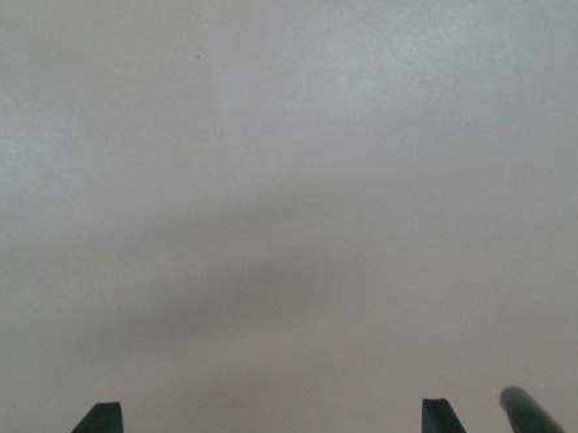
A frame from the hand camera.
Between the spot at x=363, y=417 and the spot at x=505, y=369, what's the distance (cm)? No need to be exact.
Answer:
They're about 19 cm apart.
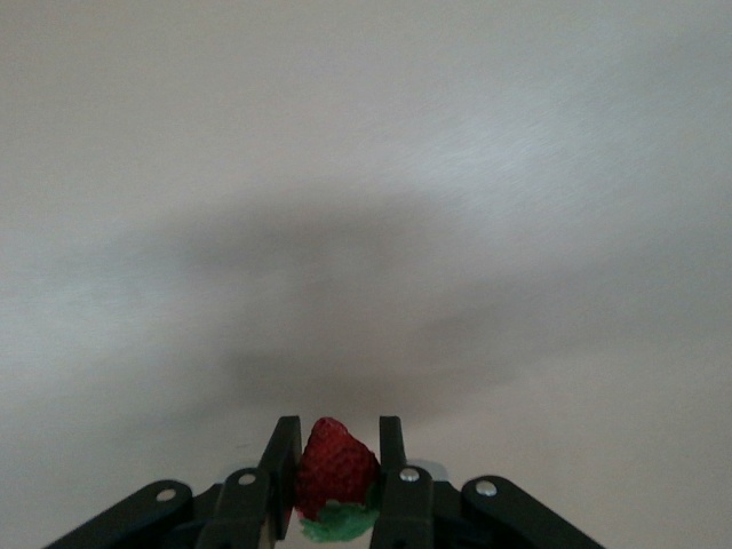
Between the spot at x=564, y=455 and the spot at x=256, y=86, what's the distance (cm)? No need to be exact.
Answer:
They're about 24 cm apart.
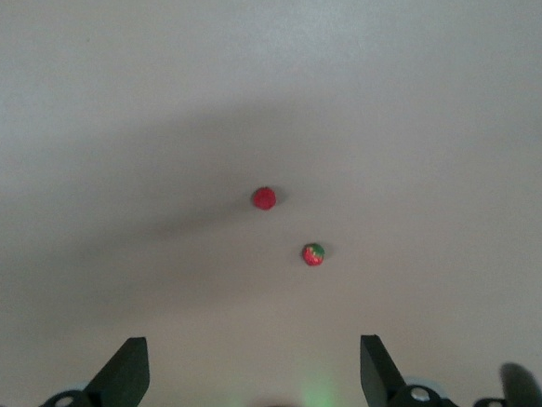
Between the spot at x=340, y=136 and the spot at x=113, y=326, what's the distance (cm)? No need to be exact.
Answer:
They're about 48 cm apart.
